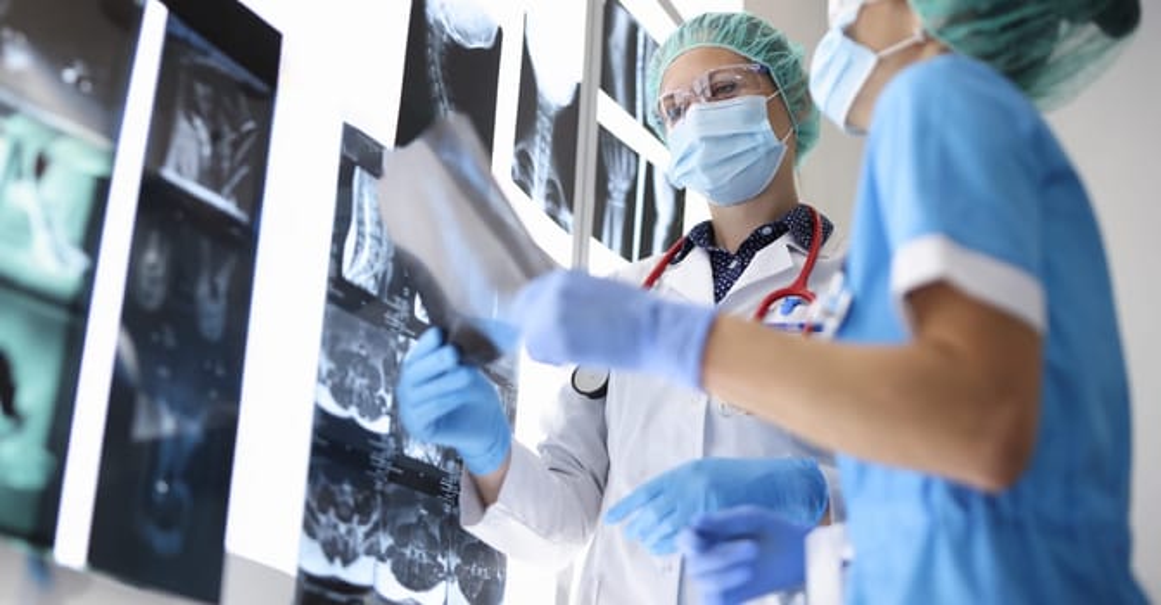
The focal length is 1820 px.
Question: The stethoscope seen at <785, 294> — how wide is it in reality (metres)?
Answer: That'd be about 0.20 metres.

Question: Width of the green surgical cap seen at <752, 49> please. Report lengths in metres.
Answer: Looks like 0.19 metres.

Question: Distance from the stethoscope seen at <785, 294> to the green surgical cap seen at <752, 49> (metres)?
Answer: That's roughly 0.34 metres.

